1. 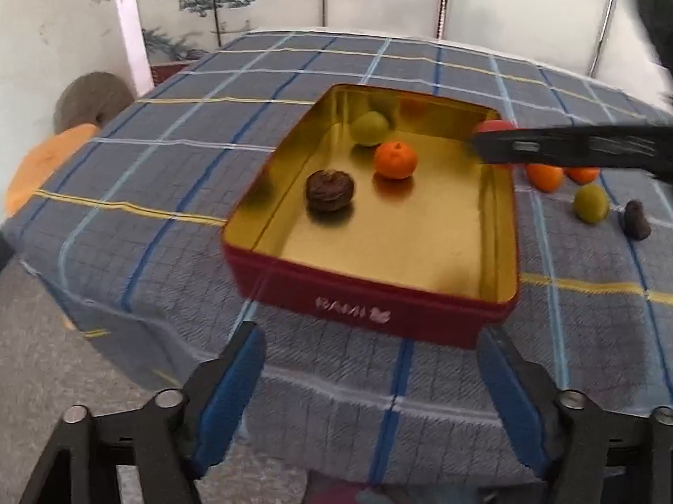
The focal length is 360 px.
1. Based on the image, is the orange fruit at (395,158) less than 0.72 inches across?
no
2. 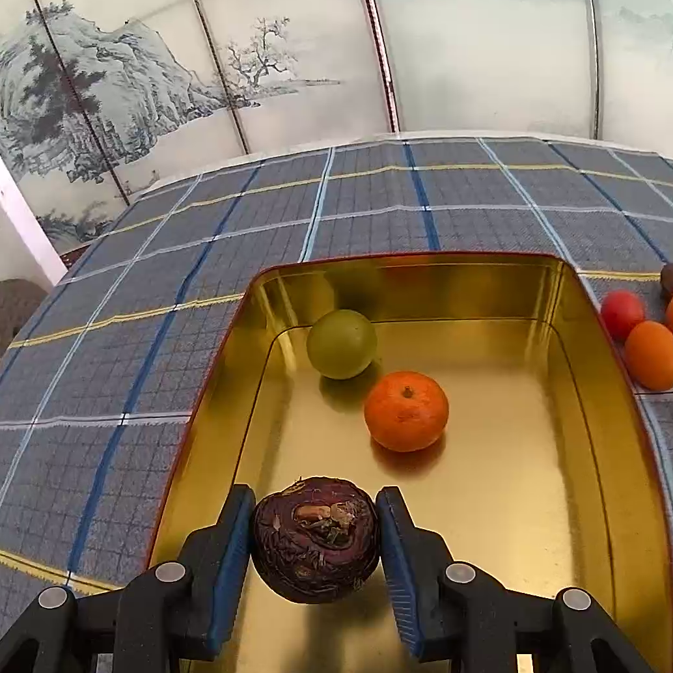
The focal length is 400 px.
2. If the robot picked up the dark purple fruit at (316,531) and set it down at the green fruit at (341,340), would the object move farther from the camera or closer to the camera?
farther
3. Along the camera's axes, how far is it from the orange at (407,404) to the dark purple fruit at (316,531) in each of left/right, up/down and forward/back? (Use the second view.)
left: 1.5 inches, then down: 1.1 inches, then back: 2.8 inches
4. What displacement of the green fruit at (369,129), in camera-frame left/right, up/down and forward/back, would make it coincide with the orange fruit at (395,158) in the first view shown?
right: 0.9 inches, then down: 1.4 inches, then back: 1.3 inches
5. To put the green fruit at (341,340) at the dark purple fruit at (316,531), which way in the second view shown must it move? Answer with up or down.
down
